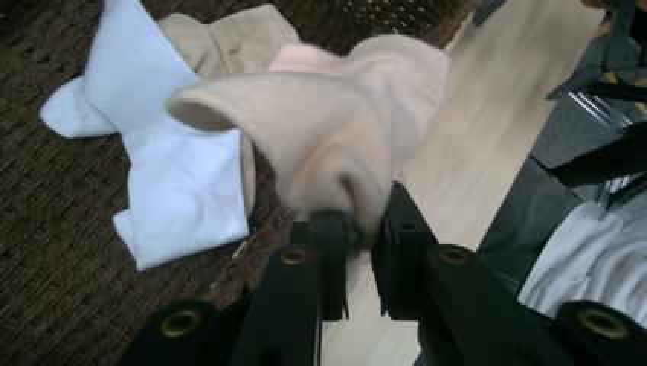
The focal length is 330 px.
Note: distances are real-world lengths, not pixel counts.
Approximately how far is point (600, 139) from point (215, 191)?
146.4 cm

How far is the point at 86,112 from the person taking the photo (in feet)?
0.761

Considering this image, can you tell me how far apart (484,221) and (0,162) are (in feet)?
1.306

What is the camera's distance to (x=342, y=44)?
300mm

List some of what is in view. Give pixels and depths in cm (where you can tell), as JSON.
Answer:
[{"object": "beige sock", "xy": [344, 138]}, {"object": "white sock", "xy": [164, 166], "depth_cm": 23.8}]

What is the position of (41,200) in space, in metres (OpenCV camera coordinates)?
(-0.199, 0.012, 0.232)

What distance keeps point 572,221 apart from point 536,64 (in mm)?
197

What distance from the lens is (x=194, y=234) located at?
0.235 meters

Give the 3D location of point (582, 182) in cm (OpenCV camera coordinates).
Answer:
(43.5, -0.2, 55.3)

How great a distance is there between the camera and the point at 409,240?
7.8cm

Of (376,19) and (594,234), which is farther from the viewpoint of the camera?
(594,234)

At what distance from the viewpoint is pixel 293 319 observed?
0.055 meters

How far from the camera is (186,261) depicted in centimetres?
25.0

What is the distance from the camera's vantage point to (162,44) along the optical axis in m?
0.228

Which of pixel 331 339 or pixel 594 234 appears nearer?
pixel 331 339

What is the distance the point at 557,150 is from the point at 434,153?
1.091 metres

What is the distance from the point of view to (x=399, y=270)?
0.261 feet

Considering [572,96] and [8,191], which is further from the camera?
[572,96]
